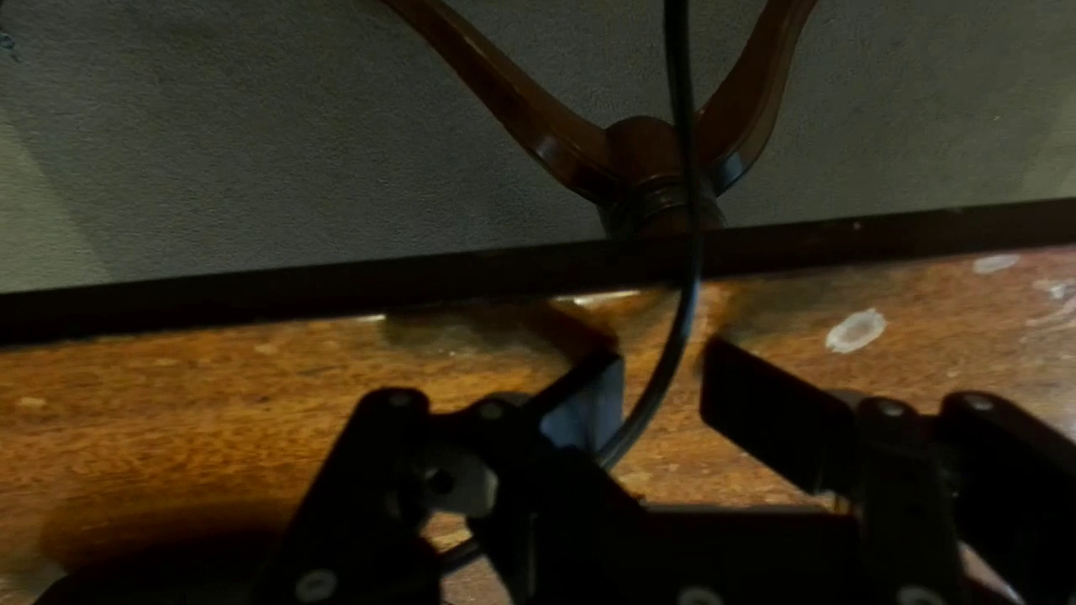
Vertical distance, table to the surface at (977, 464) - 2.0 inches.
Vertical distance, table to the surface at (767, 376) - 0.8 inches.
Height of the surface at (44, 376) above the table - 0.0 inches.
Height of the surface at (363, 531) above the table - 2.3 inches.
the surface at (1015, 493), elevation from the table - 2.3 inches.
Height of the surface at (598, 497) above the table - 2.3 inches.
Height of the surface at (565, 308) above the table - 0.0 inches.
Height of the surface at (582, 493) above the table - 2.2 inches.
